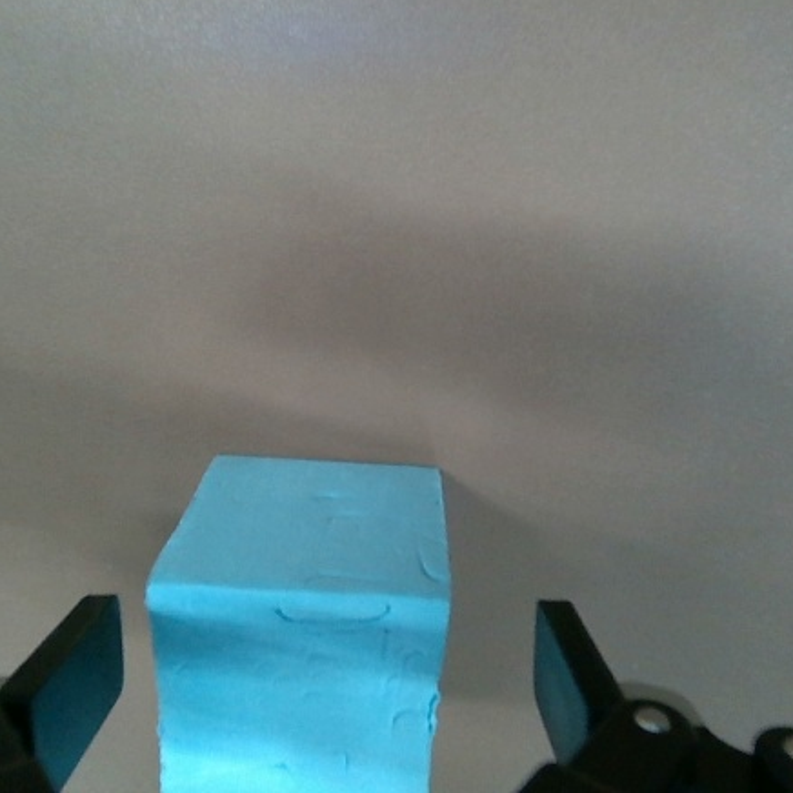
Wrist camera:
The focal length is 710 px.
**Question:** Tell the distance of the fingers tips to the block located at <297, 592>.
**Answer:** 3.1cm.

